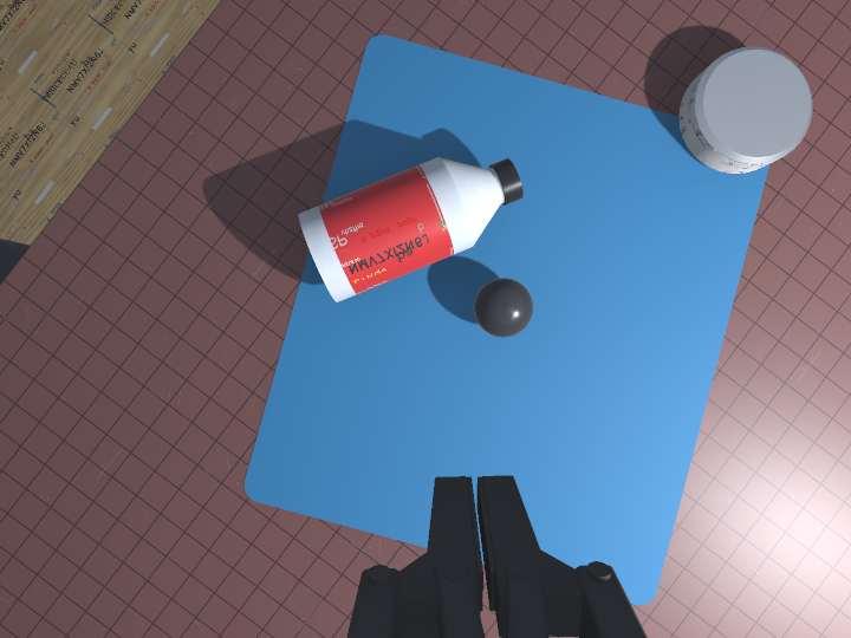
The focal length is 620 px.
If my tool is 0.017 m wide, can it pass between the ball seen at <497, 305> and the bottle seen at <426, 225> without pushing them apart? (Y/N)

Y

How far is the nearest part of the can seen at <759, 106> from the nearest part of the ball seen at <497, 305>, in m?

0.166

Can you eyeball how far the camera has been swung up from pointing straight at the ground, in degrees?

1

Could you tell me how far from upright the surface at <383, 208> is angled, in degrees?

74

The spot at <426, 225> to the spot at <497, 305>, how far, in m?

0.075

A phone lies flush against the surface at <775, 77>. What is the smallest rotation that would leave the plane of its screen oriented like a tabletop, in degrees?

0

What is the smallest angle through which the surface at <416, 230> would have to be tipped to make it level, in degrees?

23

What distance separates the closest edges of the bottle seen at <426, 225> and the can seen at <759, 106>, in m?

0.137

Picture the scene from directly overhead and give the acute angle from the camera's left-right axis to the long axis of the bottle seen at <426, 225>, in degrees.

22

